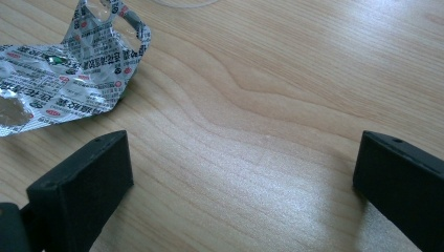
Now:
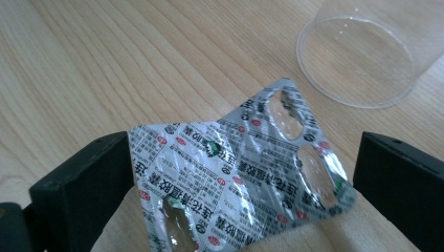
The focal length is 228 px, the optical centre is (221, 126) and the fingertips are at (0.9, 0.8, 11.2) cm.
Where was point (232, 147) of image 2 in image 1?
[76, 56]
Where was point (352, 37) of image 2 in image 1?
out of view
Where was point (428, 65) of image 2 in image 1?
out of view
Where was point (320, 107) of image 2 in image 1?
[161, 14]
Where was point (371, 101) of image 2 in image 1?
[203, 0]
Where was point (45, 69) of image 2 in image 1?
out of view
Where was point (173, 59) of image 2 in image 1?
[24, 10]
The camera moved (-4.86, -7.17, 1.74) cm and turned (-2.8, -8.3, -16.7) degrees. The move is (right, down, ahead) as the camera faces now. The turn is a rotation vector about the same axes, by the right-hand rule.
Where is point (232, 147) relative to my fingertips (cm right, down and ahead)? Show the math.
In image 1: (76, 56)
Lens distortion: small
Without the rotation = (76, 56) rotated by (2.8, 8.3, 16.7) degrees = (142, 17)
Parallax in y = 17 - 147 = -130 px
Pixels from centre = 17 - 126 = -109 px
Depth = (focal length · move down - pixels from centre · move ahead) / parallax = (228 · (-7.17) - (-109) · 1.74) / (-130) = (-1634.76 - (-189.66)) / (-130) = -1445.1 / (-130) = 11.1 cm
Right of the camera = (x - centre x) · depth / focal length = (232 - 221) · 11.1 / 228 = 0.5 cm
Down from the camera = (y - centre y) · depth / focal length = (147 - 126) · 11.1 / 228 = 1.0 cm
From the fingertips = (right, down, depth) - fingertips = (0.5, 1.0, 11.1) - (0.9, 0.8, 11.2) = (-0.4, 0.2, -0.1) cm
Would the fingertips close on that exact spot? yes
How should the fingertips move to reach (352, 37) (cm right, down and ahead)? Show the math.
In image 1: out of view, so can't triangulate
Estimated depth ≈ 14.3 cm
Right of the camera = (x - centre x) · depth / focal length = (352 - 221) · 14.3 / 228 = 8.2 cm
Down from the camera = (y - centre y) · depth / focal length = (37 - 126) · 14.3 / 228 = -5.6 cm
From the fingertips = (right, down, depth) - fingertips = (8.2, -5.6, 14.3) - (0.9, 0.8, 11.2) = (7.3, -6.4, 3.1) cm
Would the fingertips close on that exact spot? no
